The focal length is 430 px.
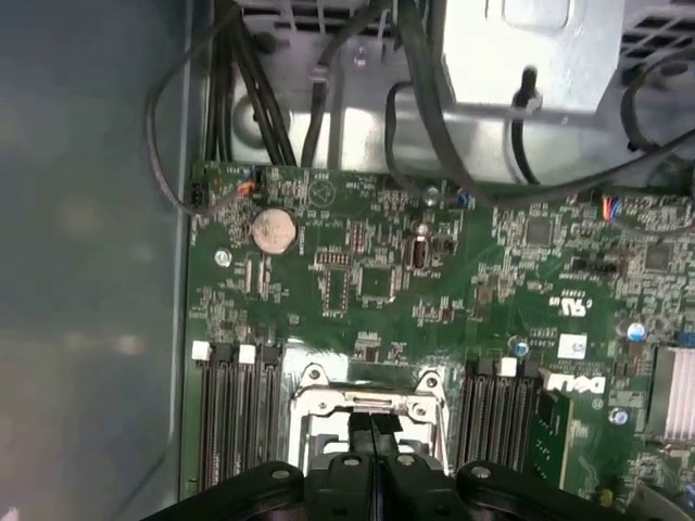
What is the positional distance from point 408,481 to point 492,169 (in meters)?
0.160

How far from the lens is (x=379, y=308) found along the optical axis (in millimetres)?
206

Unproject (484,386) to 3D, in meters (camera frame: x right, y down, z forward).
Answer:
(0.067, 0.058, 0.207)

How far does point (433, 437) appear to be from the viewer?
0.207 meters

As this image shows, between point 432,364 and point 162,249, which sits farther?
point 432,364

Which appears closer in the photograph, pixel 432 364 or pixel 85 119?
pixel 85 119

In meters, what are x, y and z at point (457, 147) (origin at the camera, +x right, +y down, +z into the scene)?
(0.056, -0.059, 0.213)

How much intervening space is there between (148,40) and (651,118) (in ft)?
0.763

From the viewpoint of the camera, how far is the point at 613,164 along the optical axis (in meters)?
0.214

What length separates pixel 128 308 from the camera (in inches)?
6.12

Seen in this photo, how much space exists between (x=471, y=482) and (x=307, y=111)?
17.8cm

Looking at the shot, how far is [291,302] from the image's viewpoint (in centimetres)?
20.6

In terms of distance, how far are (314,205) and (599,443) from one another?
0.602ft

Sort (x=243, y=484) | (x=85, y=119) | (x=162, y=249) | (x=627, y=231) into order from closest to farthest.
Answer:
(x=243, y=484)
(x=85, y=119)
(x=162, y=249)
(x=627, y=231)

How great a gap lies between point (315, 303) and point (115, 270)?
89 millimetres

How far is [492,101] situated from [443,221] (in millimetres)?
89

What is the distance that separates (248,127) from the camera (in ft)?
0.703

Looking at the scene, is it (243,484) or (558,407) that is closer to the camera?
(243,484)

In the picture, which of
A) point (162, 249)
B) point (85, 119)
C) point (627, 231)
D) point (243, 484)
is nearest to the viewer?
point (243, 484)

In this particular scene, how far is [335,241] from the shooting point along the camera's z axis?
0.204 metres

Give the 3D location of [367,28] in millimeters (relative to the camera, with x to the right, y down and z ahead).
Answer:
(10, -108, 194)

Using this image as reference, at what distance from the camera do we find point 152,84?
0.526 feet

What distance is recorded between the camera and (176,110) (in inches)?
7.19
